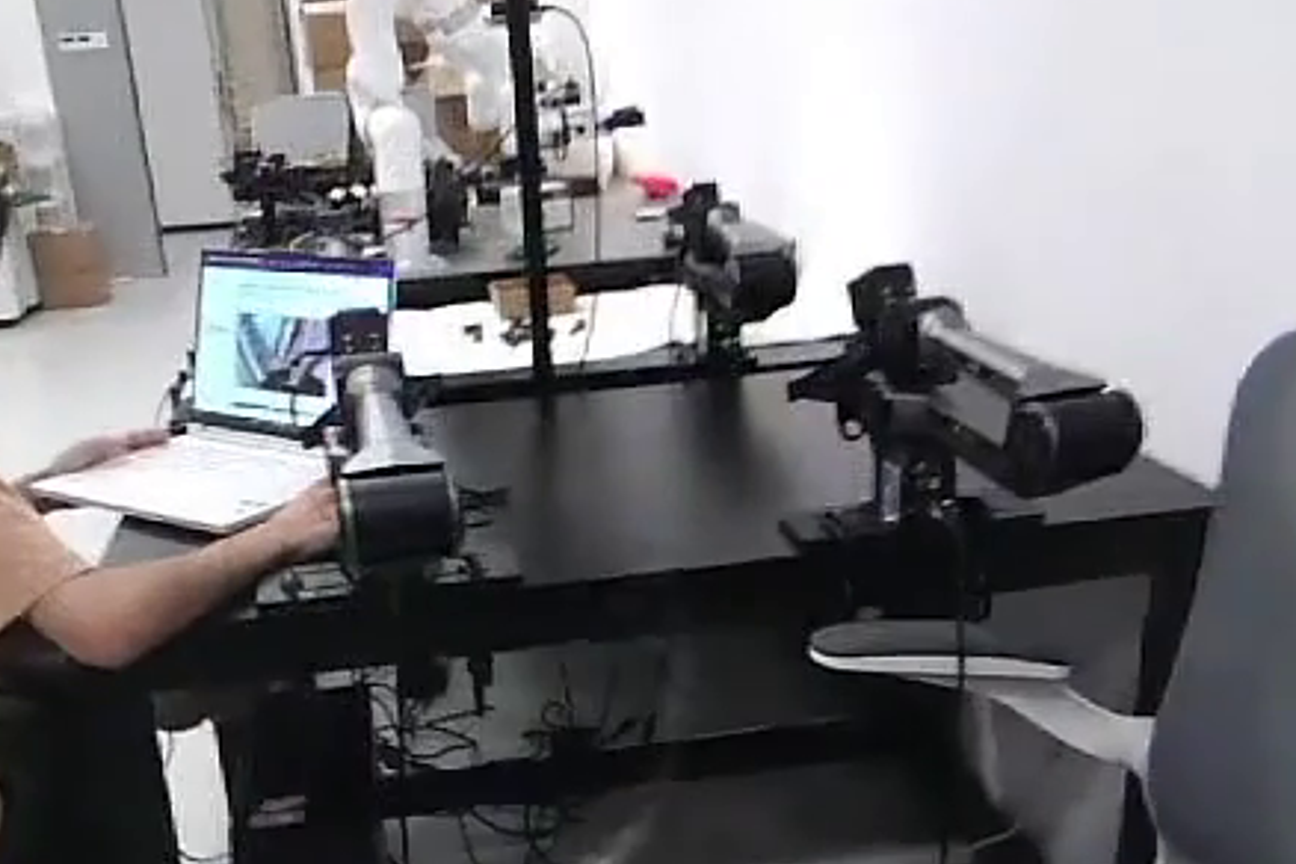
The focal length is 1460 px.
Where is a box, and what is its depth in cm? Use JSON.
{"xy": [72, 264], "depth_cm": 653.9}
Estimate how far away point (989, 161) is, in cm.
189.2
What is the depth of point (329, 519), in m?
1.424
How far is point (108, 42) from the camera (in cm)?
638.8
